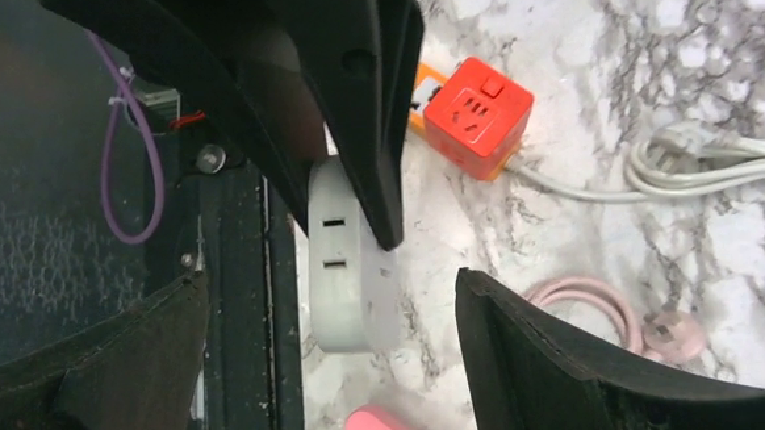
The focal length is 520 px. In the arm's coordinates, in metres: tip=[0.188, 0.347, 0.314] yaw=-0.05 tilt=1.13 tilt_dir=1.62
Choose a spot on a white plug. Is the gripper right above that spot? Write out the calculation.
White plug: pixel (355, 316)
Going straight down, the gripper lands at: (335, 283)
Gap right in the picture ≈ 0.005 m
Gap up in the picture ≈ -0.010 m
Picture right, in the arm's axes = (cos(yaw), sin(yaw)) = (cos(-0.05), sin(-0.05)) = (0.999, -0.050)
Picture up, in the arm's axes = (-sin(yaw), cos(yaw)) = (0.050, 0.999)
Move = gap right × picture right + gap up × picture up = 0.005 × (0.999, -0.050) + (-0.010) × (0.050, 0.999) = (0.004, -0.010) m
Target = tip + move = (0.188, 0.347) + (0.004, -0.010) = (0.192, 0.337) m
Distance to move = √(0.004² + (-0.010)²) = 0.011 m
Lined up (within 0.02 m)? 0.011 < 0.02, so yes
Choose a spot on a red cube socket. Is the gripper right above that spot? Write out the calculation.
Red cube socket: pixel (477, 116)
Going straight down, the gripper lands at: (335, 283)
Gap right in the picture ≈ 0.053 m
Gap up in the picture ≈ 0.140 m
Picture right, in the arm's axes = (cos(yaw), sin(yaw)) = (cos(-0.05), sin(-0.05)) = (0.999, -0.050)
Picture up, in the arm's axes = (-sin(yaw), cos(yaw)) = (0.050, 0.999)
Move = gap right × picture right + gap up × picture up = 0.053 × (0.999, -0.050) + 0.140 × (0.050, 0.999) = (0.060, 0.137) m
Target = tip + move = (0.188, 0.347) + (0.060, 0.137) = (0.248, 0.484) m
Distance to move = √(0.060² + 0.137²) = 0.150 m
Lined up (within 0.02 m)? 0.150 ≥ 0.02, so no
